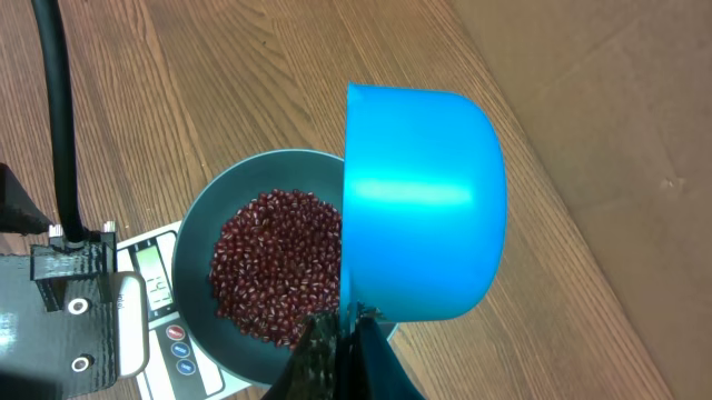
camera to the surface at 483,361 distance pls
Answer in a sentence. The camera is 36.4cm from the surface at 483,361.
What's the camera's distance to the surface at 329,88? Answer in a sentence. The camera is 41.8cm from the surface at 329,88.
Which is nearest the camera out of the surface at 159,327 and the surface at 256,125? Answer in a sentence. The surface at 159,327 is closer to the camera.
